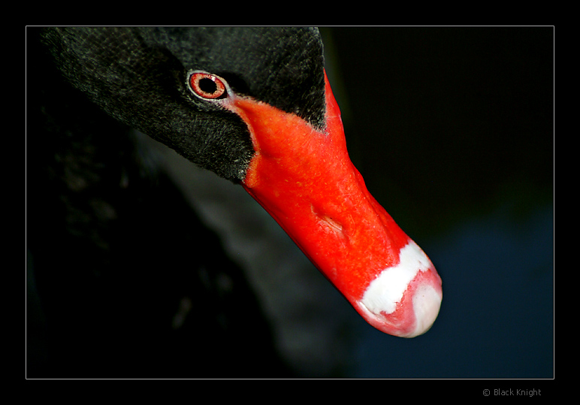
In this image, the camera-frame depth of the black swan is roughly 0.21 m.
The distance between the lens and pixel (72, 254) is 0.29 m.
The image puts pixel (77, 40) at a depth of 0.20 m.
